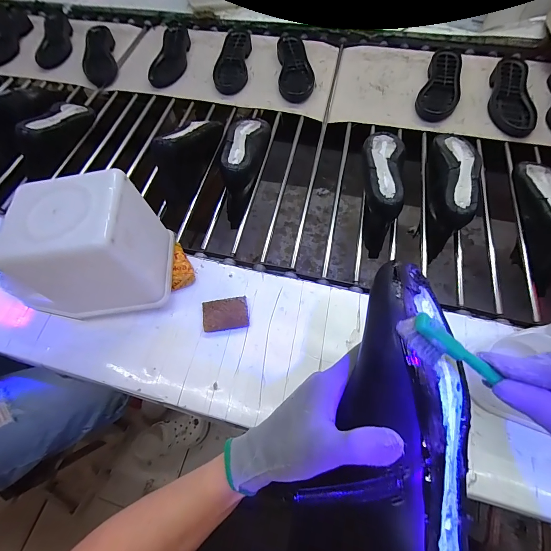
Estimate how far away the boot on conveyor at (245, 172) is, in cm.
65.6
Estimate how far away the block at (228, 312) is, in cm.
48.5
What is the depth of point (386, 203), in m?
0.594
